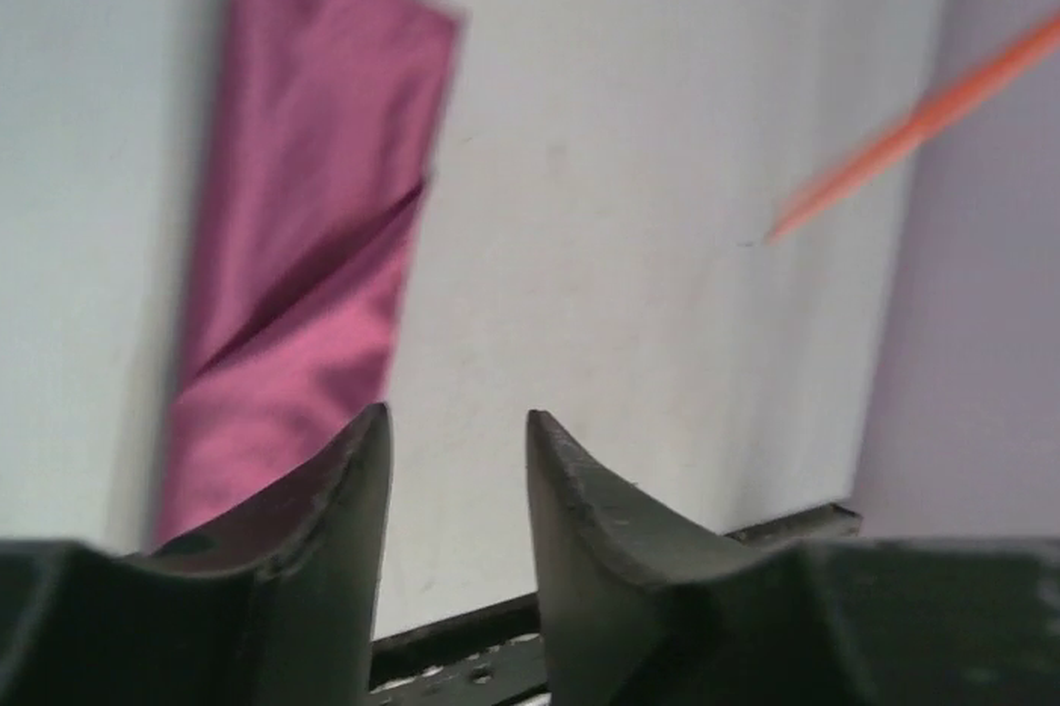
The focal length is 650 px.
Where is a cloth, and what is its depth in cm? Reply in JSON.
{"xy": [339, 47], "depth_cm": 25.2}
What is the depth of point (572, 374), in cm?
40.6
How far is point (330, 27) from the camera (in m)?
0.247
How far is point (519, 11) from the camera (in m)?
0.331
